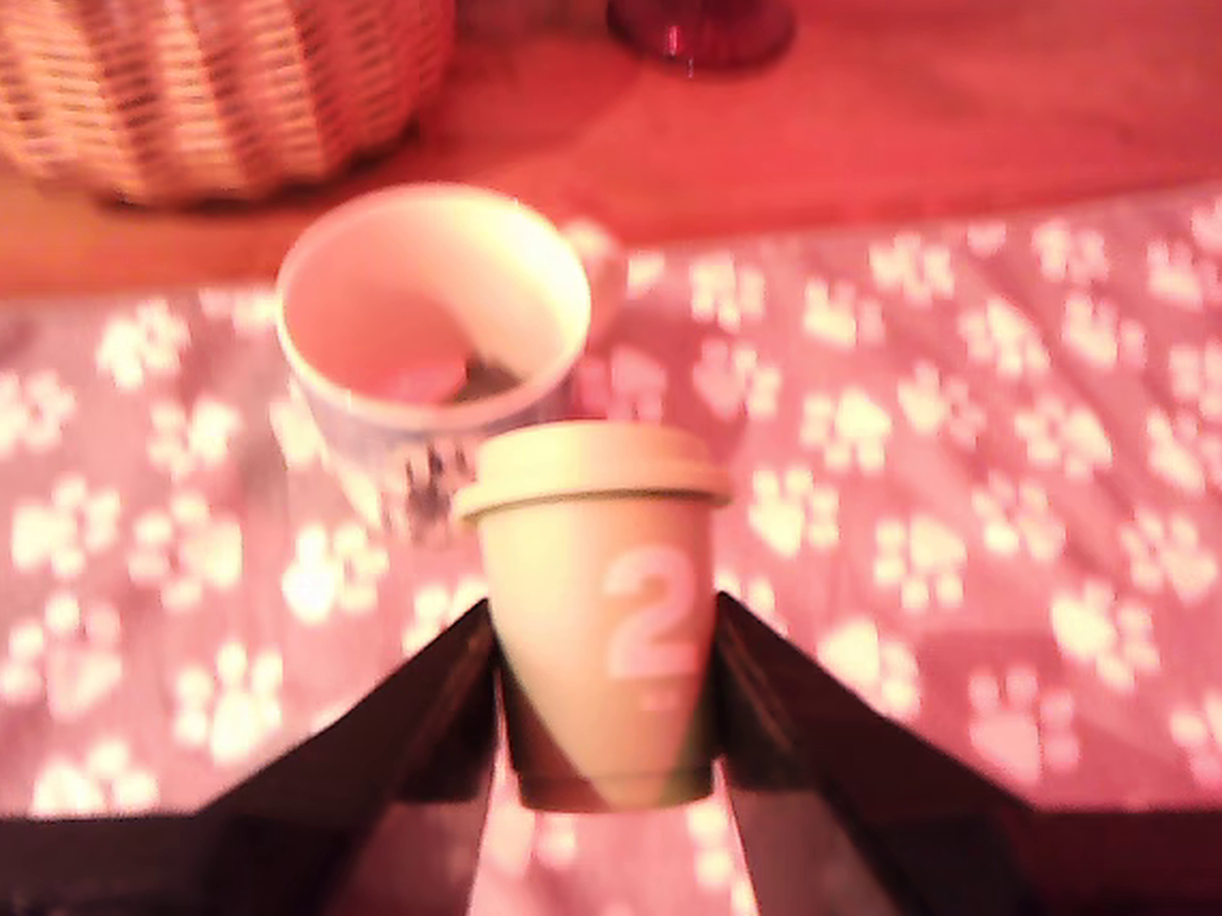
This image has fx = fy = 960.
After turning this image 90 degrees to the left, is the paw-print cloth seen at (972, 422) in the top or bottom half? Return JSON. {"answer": "top"}
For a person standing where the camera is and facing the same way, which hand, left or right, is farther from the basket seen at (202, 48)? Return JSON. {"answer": "right"}
